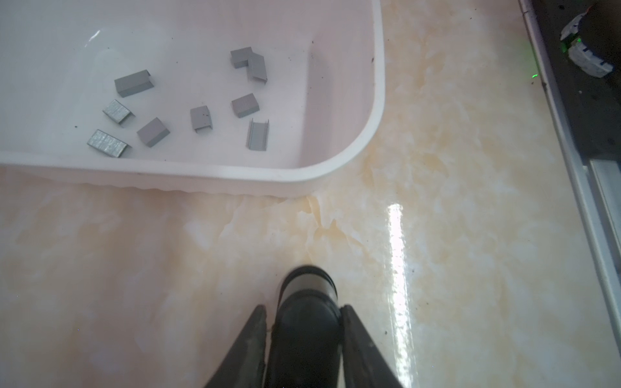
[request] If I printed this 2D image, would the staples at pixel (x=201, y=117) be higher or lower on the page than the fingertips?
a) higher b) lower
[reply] a
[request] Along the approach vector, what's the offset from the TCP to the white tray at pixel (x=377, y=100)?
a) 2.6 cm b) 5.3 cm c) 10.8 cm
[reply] b
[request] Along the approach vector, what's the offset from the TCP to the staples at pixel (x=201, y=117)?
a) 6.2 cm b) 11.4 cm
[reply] b
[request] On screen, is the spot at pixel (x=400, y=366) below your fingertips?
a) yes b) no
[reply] a
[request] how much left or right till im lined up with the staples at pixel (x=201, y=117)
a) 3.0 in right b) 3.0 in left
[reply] b
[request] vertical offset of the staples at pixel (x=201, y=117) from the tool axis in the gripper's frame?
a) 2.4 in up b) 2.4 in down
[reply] a
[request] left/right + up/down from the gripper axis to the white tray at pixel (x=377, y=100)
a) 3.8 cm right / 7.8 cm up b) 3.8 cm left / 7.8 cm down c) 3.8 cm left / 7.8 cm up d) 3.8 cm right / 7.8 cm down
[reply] a
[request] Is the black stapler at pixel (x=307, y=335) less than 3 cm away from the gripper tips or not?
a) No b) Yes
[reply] b
